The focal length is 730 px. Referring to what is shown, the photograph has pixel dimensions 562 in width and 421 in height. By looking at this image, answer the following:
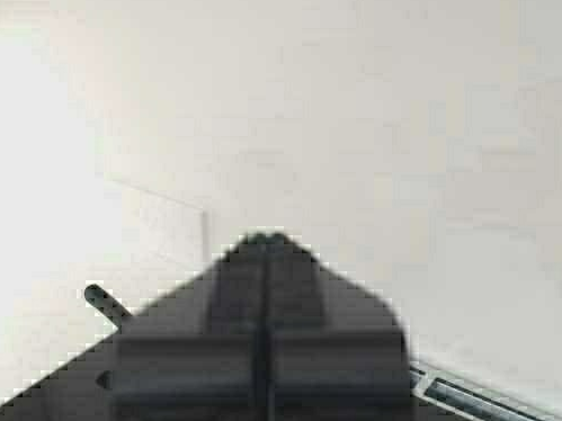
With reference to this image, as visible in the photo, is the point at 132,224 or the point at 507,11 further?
the point at 132,224

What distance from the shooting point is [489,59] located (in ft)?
2.30

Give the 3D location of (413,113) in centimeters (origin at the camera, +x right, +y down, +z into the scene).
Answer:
(14.2, -10.5, 77.2)

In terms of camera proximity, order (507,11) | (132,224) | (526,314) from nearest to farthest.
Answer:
(507,11) < (526,314) < (132,224)

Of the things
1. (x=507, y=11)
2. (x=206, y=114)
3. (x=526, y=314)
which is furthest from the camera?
(x=206, y=114)

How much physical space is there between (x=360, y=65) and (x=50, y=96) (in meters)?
0.56

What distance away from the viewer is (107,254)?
1.15 metres

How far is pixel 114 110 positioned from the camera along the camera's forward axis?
1055 millimetres

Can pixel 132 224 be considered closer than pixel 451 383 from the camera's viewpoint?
No

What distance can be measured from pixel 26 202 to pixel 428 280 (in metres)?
0.77

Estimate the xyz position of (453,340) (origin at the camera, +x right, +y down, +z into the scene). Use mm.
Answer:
(203, 153, 847)

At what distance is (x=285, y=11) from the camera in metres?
0.82

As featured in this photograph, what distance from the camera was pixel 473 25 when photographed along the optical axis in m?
0.70

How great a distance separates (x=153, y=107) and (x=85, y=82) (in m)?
0.14

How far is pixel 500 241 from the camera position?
765mm

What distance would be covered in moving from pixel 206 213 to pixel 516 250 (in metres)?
0.44

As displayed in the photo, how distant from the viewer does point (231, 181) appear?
0.96m

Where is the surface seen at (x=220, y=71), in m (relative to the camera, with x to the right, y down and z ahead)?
(-0.076, -0.175, 0.910)

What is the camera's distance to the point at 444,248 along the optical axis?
809 millimetres

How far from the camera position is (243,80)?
0.89 metres

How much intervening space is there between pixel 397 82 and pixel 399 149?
0.07 m

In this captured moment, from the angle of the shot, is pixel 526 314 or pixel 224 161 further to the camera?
pixel 224 161

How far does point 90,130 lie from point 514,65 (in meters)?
0.66
